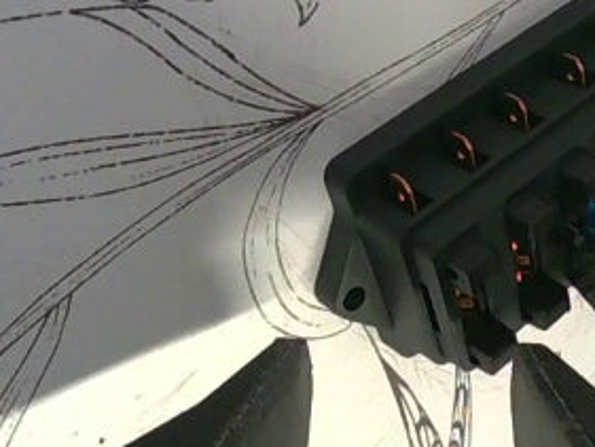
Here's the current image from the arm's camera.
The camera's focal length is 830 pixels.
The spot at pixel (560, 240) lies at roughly 0.15 m from the camera.
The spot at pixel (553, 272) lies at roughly 0.16 m from the camera.
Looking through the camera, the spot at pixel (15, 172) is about 0.13 m away.
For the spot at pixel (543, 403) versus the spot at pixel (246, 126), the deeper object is the spot at pixel (246, 126).
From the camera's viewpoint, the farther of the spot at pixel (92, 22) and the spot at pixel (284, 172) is the spot at pixel (284, 172).
